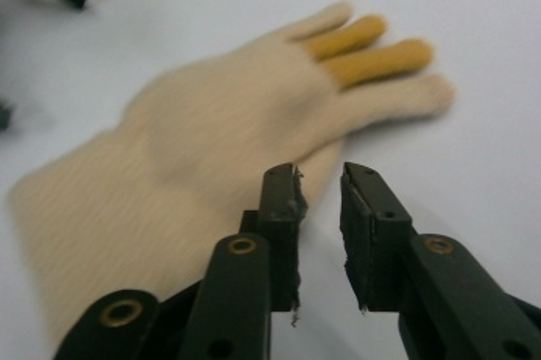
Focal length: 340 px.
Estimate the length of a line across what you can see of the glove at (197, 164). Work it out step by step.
Actual span ~ 17.1 cm
Edges: (36, 273), (369, 50)
Apparent span = sqrt((369 - 36)**2 + (273 - 50)**2) = 401 px
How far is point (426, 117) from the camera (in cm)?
16.1
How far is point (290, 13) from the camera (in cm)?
20.3
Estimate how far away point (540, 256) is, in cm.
12.7
